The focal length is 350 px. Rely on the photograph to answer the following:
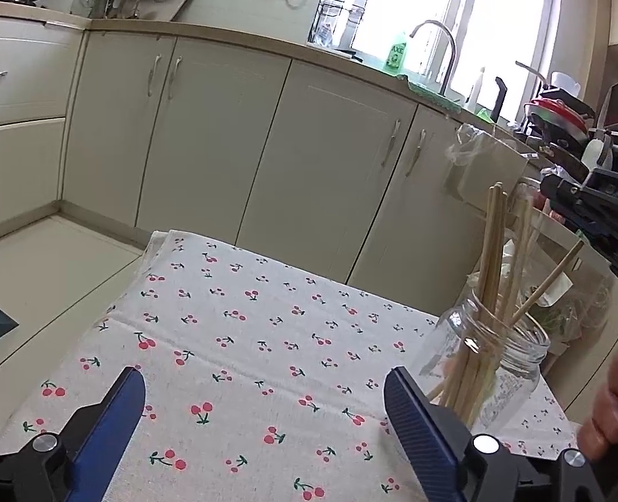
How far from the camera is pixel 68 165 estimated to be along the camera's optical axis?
105.3cm

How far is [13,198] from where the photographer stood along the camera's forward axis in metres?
0.84

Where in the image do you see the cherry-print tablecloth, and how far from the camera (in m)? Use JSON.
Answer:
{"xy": [265, 420], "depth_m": 0.200}

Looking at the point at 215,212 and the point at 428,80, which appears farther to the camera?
the point at 428,80

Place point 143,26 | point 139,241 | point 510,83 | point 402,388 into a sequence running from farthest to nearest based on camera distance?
1. point 510,83
2. point 139,241
3. point 143,26
4. point 402,388

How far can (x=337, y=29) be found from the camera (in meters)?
1.35

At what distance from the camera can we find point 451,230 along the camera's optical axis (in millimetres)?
965

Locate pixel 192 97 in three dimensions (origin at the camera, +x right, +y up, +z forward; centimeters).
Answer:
(-33.6, 46.9, 94.1)

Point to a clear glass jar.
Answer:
(489, 363)

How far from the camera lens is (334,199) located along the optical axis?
3.306 ft

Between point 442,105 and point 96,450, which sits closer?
point 96,450

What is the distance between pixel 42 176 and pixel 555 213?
5.155 feet

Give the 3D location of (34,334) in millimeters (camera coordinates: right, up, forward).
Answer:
(-641, -188, 622)

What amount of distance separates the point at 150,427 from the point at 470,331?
7.53 inches

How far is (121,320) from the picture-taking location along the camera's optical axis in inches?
8.80

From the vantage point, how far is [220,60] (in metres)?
0.89

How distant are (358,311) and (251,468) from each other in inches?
9.29

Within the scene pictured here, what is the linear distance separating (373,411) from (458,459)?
190 millimetres

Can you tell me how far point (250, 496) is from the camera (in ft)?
0.48
